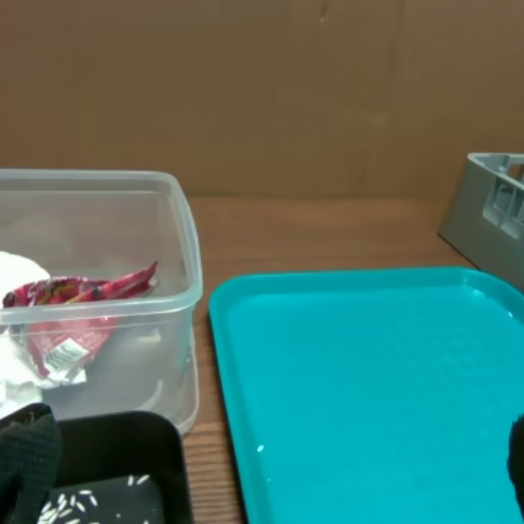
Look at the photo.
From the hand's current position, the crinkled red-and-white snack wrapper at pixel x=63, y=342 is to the left.
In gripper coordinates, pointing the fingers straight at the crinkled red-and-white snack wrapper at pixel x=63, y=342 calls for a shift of 11 centimeters left and 7 centimeters down.
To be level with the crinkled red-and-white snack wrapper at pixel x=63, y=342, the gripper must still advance 12 centimeters.
